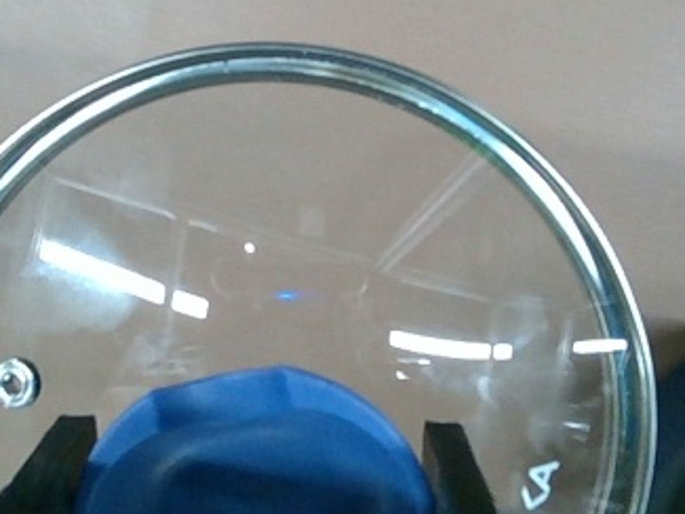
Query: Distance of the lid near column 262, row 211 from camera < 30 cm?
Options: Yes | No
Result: No
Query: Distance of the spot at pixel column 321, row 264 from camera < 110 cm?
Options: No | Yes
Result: Yes
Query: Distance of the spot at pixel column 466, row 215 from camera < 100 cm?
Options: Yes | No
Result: Yes
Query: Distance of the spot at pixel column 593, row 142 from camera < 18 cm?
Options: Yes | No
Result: No
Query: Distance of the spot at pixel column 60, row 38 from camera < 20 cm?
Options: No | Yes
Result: No
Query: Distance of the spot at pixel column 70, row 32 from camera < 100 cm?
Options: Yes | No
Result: Yes
